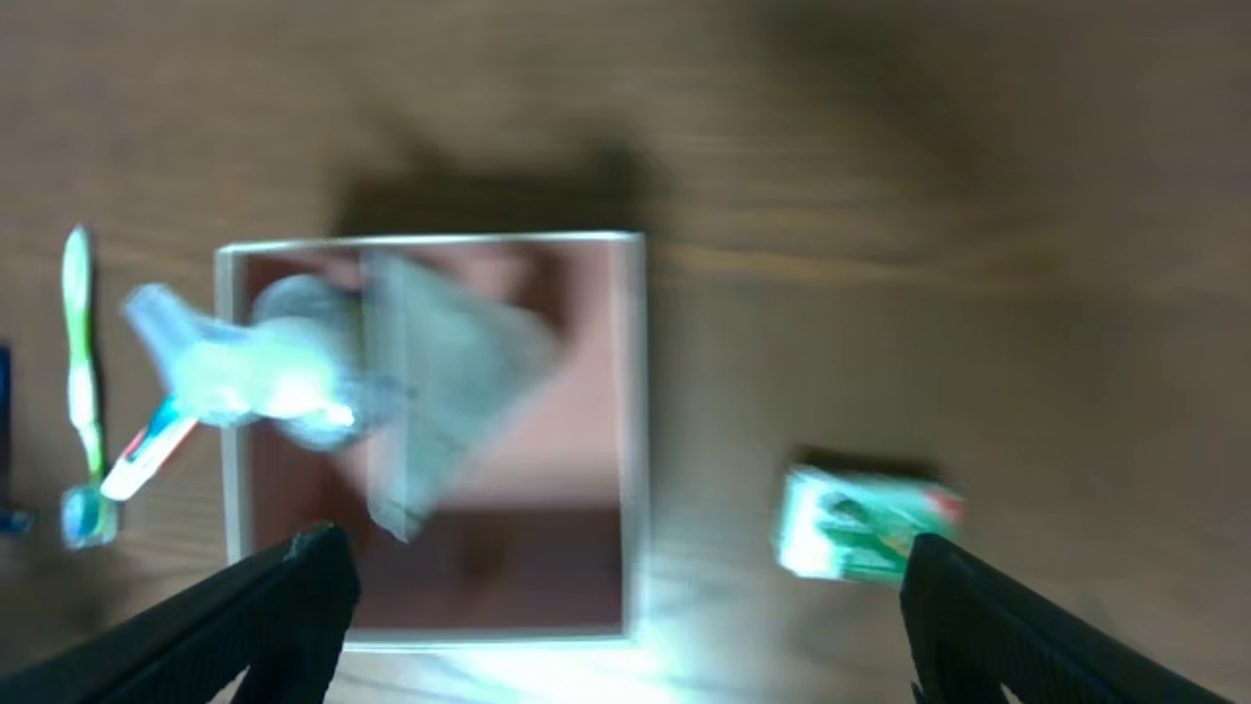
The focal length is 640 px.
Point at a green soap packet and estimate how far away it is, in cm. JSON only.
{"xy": [853, 519], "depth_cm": 34.5}
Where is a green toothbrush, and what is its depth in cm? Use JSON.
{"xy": [88, 511], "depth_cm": 39.1}
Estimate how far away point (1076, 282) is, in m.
0.36
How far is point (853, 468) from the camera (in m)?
0.37
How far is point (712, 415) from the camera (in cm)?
37.6
